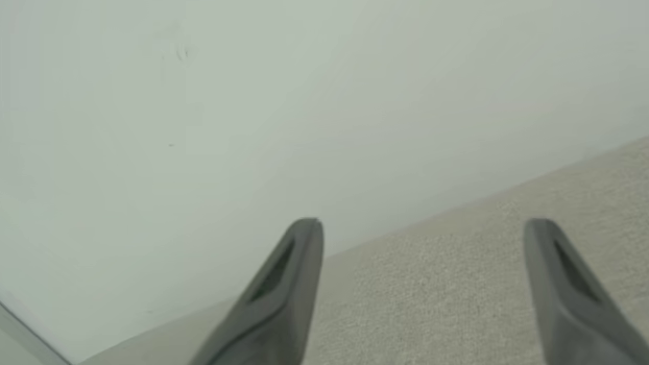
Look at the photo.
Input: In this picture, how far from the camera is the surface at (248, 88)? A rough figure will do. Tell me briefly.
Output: The surface at (248, 88) sits about 687 millimeters away.
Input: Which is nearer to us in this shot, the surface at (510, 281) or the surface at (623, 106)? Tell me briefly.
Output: That's the surface at (510, 281).
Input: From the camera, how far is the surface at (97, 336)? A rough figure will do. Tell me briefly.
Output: Somewhere near 1023 millimeters.
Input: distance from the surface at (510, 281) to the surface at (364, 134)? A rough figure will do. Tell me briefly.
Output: About 376 millimeters, straight-line.
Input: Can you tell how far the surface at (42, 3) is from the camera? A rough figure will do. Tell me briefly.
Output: It's roughly 720 millimeters from the lens.
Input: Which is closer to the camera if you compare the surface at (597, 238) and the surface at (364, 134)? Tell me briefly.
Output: The surface at (597, 238) is the nearer one.
